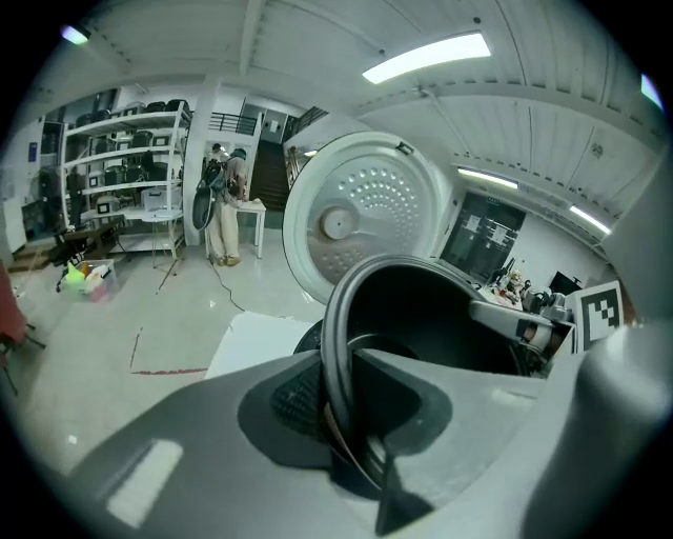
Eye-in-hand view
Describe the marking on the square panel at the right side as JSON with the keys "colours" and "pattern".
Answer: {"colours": ["black", "white"], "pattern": "blocky squares"}
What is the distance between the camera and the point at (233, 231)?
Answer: The point at (233, 231) sits about 171 centimetres away.
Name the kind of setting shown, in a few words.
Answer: An indoor workshop or lab
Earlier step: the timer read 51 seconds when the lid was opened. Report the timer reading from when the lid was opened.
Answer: The timer read 51 seconds when the lid was opened.
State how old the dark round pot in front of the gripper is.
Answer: Can't tell from the photo.
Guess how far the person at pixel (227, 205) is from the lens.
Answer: 156 centimetres from the camera.
